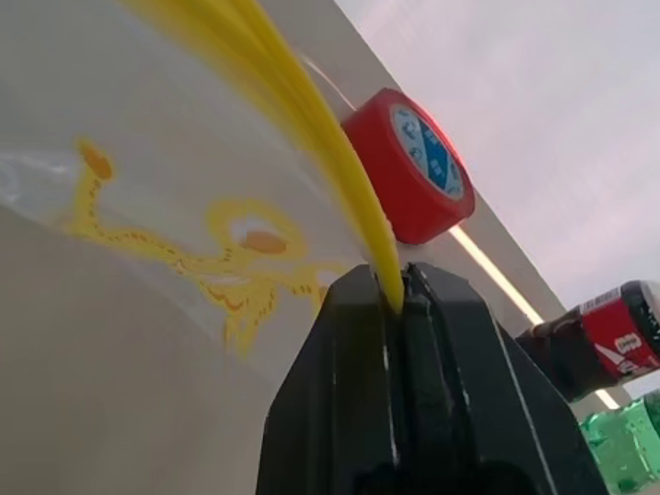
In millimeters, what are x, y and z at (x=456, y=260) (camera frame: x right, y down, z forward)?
(99, 10, 451)

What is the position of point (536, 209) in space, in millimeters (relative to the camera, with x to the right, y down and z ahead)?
(273, -50, 753)

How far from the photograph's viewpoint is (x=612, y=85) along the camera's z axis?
67.4 centimetres

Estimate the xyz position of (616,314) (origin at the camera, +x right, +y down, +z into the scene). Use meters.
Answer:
(0.186, 0.044, 0.372)

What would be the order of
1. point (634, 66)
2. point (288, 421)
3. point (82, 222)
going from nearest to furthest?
point (288, 421)
point (82, 222)
point (634, 66)

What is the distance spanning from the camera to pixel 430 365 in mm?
68

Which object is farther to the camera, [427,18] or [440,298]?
[427,18]

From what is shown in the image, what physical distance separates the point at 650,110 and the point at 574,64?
10.3cm

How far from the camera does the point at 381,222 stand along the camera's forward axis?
7.5 centimetres

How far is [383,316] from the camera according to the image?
0.073 m

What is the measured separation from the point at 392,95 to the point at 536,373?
36.2 cm

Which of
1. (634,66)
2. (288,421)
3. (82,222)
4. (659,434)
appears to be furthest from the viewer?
(634,66)

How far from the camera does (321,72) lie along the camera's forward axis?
451mm

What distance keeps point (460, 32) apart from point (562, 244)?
308 mm

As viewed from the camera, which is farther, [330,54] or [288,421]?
[330,54]

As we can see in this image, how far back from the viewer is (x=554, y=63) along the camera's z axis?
2.278ft

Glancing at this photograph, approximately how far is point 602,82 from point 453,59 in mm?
184

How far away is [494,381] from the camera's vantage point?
0.064m

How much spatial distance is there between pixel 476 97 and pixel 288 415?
0.737 m

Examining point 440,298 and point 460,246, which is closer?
point 440,298

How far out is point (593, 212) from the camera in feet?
2.386

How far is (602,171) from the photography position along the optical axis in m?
0.708

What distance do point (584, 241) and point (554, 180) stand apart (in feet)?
0.296
